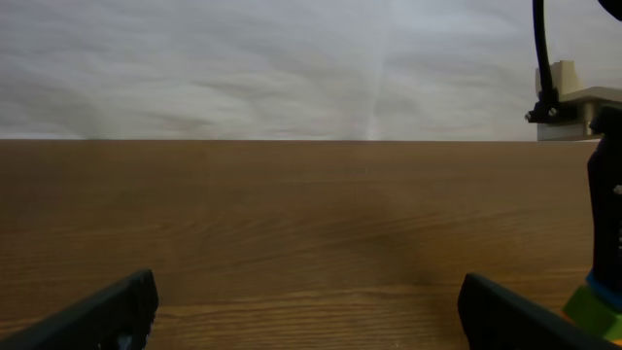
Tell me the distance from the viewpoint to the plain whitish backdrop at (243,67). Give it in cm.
57.6
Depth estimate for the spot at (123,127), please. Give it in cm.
59.6
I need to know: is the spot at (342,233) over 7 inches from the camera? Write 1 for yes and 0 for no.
1
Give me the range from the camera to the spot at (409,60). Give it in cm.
61.4
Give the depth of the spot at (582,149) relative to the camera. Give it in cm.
73.9
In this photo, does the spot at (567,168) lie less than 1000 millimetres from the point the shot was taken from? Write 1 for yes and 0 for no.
1
